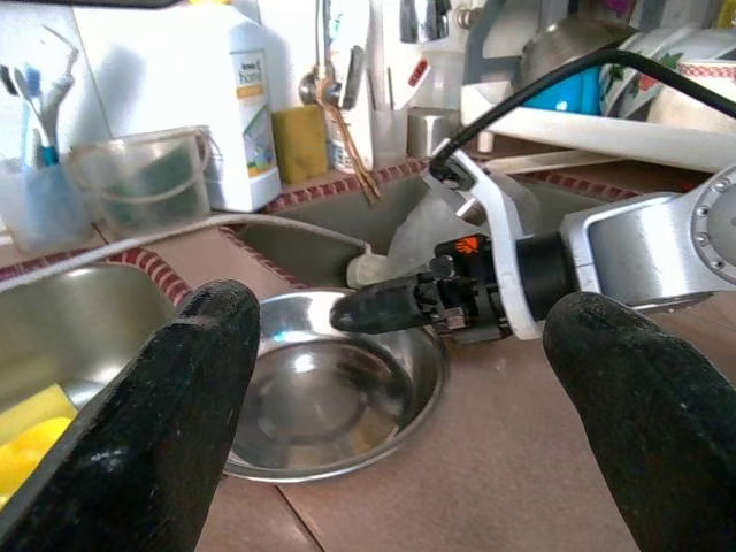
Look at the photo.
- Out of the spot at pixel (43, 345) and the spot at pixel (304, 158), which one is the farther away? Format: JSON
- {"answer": "spot at pixel (304, 158)"}
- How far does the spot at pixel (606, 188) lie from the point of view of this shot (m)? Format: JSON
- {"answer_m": 0.571}
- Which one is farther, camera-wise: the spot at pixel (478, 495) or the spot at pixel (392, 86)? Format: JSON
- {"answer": "spot at pixel (392, 86)"}
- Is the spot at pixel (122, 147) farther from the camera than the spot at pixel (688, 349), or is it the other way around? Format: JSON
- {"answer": "spot at pixel (122, 147)"}
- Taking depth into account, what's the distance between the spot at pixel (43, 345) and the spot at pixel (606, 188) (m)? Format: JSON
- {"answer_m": 0.642}
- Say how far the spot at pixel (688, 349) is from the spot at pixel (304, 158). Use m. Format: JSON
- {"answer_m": 0.580}
